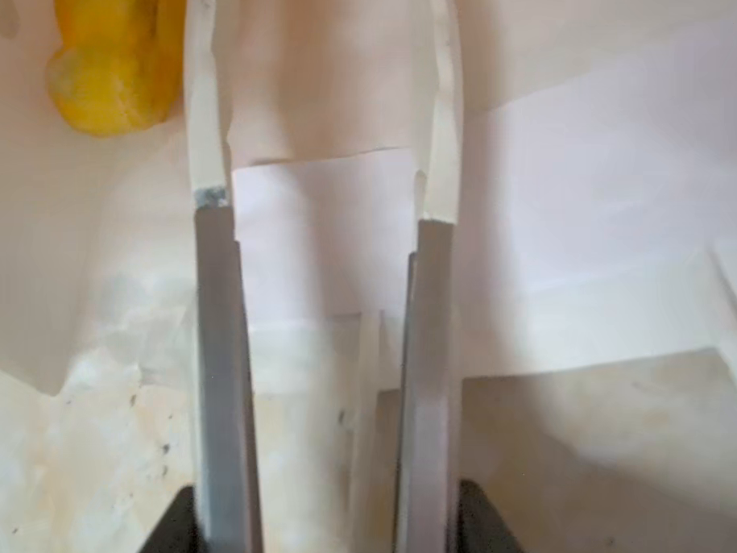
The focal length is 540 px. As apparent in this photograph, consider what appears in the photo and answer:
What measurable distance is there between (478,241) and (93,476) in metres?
0.126

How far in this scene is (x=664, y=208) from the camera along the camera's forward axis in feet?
0.370

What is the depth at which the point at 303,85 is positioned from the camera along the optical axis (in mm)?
162

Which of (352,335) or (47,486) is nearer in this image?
(352,335)

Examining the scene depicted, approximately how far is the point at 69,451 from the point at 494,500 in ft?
0.417

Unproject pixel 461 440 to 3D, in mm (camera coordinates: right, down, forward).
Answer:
(19, 31, 119)

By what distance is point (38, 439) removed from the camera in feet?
0.565

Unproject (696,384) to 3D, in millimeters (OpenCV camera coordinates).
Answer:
(57, 17, 105)

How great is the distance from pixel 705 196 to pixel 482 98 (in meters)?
0.051

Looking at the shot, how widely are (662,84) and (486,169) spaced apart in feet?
0.128

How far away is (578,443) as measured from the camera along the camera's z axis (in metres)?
0.111

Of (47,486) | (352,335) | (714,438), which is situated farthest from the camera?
(47,486)

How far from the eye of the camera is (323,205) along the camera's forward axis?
14.8cm

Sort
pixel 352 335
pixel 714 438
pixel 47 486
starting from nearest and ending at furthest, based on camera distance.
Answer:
pixel 714 438, pixel 352 335, pixel 47 486

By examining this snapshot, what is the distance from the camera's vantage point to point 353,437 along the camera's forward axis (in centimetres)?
13.0

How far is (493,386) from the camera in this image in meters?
0.119

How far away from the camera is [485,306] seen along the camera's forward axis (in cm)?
12.3

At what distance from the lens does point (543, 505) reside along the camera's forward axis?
11.1cm

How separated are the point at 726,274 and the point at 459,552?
68mm

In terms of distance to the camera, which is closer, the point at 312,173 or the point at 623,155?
the point at 623,155

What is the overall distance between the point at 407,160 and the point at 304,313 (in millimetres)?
46

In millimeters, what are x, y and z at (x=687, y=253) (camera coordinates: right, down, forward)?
(60, -5, 110)

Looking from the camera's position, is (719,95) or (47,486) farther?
(47,486)
